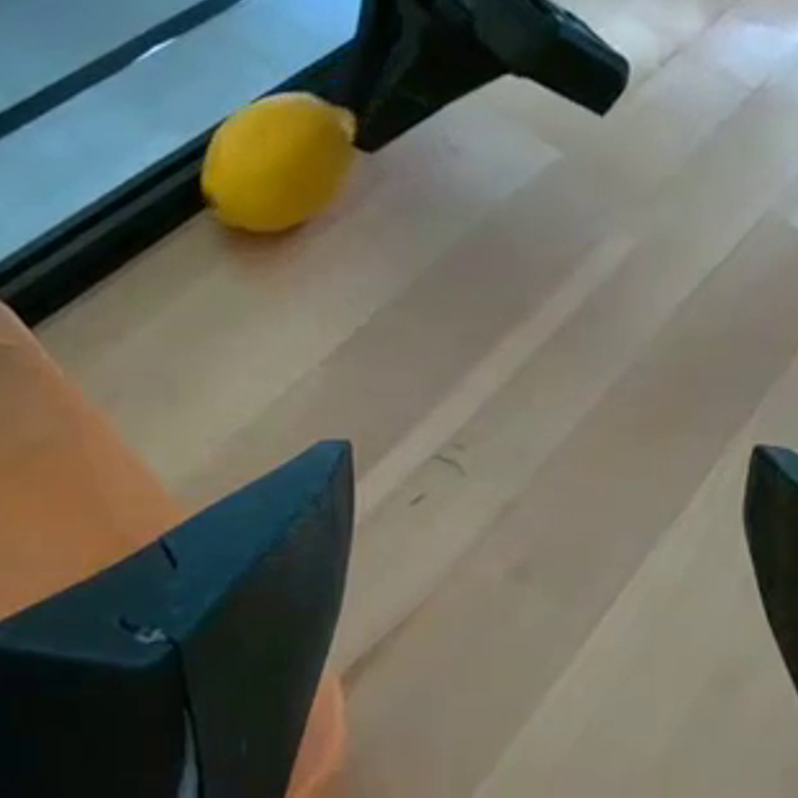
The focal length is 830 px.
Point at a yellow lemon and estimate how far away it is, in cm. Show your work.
Location: (278, 165)
Edge pixels: (203, 162), (352, 162)
Size in pixels = 352 - 203 = 149 px
Physical size ~ 6.2 cm
Distance from the camera = focal length * physical size / size in pixels = 830 * 6.2 / 149 = 34.5 cm
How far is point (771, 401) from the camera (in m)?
0.32
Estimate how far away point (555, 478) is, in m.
0.30
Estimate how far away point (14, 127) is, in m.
1.64
